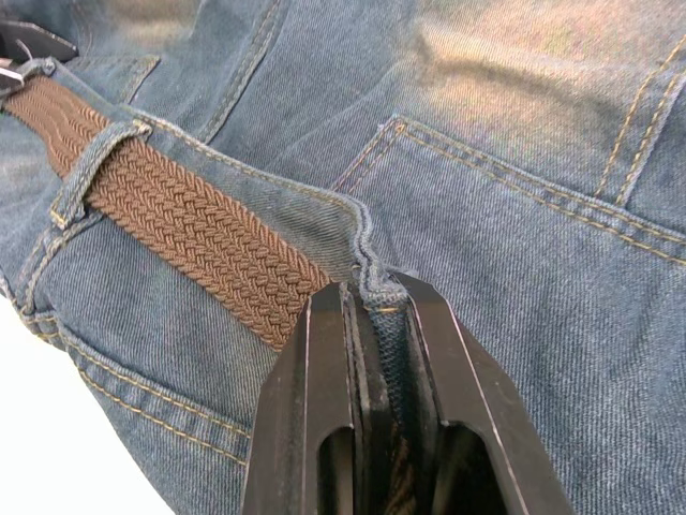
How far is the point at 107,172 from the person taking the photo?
13.7 cm

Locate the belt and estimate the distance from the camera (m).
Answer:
[183, 225], 0.121 m

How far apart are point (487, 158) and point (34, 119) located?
0.192 metres

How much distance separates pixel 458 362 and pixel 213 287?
7.2cm

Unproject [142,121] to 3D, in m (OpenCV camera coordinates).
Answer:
(-0.083, -0.056, 0.175)

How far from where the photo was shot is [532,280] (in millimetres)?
109

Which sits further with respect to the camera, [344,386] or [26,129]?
[26,129]

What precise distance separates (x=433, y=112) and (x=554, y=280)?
0.246 feet

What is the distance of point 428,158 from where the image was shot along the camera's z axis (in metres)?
0.139

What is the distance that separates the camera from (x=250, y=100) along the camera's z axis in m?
0.179

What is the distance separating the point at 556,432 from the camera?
0.091 meters

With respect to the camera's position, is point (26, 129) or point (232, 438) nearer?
point (232, 438)

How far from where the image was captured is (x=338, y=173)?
0.145 meters

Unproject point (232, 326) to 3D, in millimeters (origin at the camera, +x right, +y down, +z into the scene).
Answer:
(-28, 19, 110)

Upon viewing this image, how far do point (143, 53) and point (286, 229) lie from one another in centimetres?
17.0

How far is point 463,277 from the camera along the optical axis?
0.115 metres

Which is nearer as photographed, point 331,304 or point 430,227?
point 331,304

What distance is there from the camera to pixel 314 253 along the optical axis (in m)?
0.119
